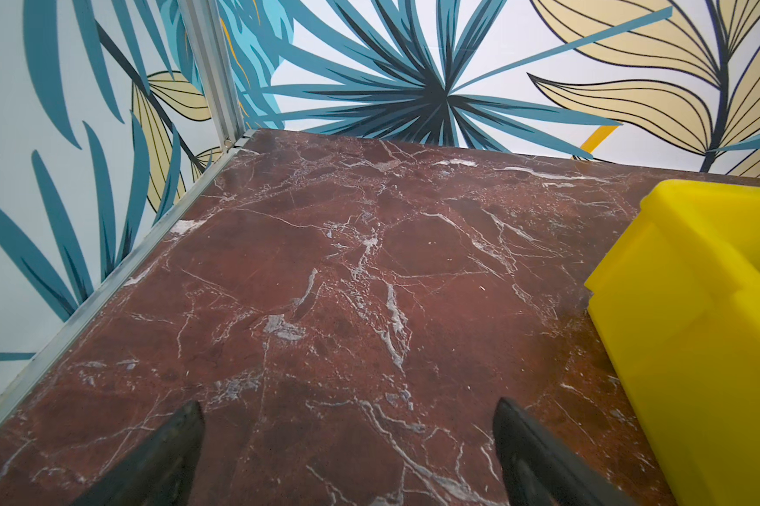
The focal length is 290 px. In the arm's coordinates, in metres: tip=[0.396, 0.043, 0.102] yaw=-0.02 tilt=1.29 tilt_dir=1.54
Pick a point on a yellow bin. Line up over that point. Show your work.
Yellow bin: pixel (676, 306)
Where the gripper would land: (339, 480)
Offset right in the picture: about 0.170 m
Offset up in the picture: about 0.053 m
Picture right, in the arm's axes = (cos(yaw), sin(yaw)) = (cos(-0.02), sin(-0.02)) = (1.000, -0.020)
Picture up, in the arm's axes = (-sin(yaw), cos(yaw)) = (0.020, 1.000)
Move = offset right * picture right + offset up * picture up = 0.170 * (1.000, -0.020) + 0.053 * (0.020, 1.000) = (0.171, 0.050) m
New position = tip + move = (0.396, 0.043) + (0.171, 0.050) = (0.567, 0.093) m
Distance to move = sqrt(0.171^2 + 0.050^2) = 0.178 m
Already lined up (within 0.02 m)? 0.178 >= 0.02, so no
